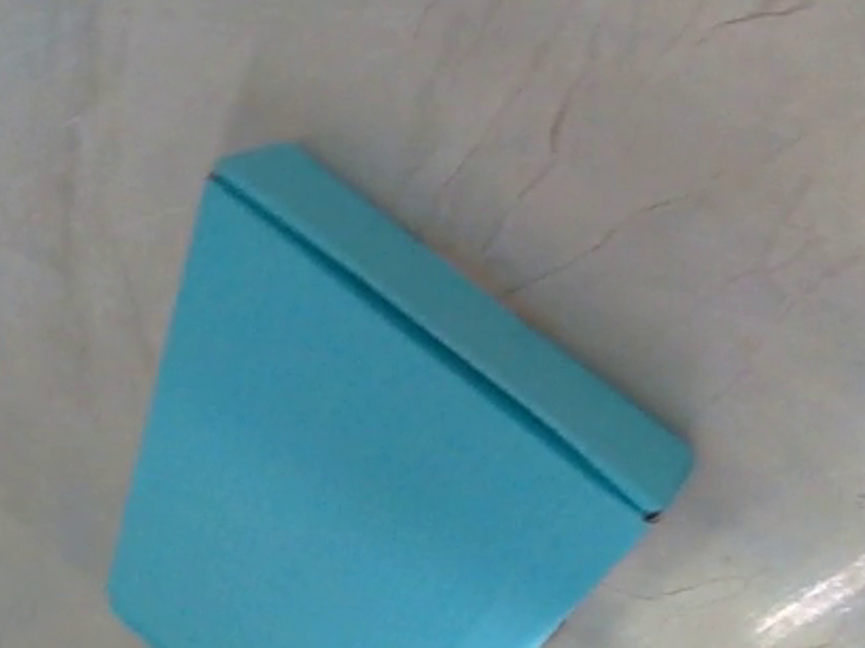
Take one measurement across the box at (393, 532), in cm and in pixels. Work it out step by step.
Physical size ~ 12.6 cm
Opposite edges: (164, 359), (541, 644)
Size in pixels = sqrt((541 - 164)**2 + (644 - 359)**2) = 473 px
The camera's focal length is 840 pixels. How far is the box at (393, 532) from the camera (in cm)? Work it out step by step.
Distance = focal length * physical size / size in pixels = 840 * 12.6 / 473 = 22.4 cm
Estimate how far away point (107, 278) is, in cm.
27.6
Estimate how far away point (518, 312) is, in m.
0.207
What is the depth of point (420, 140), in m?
0.199
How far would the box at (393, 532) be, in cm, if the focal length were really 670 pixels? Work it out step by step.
Distance = focal length * physical size / size in pixels = 670 * 12.6 / 473 = 17.8 cm
